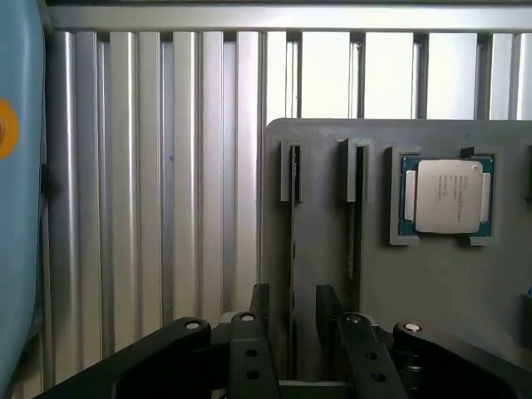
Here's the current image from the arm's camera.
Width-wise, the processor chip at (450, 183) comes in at 39mm.
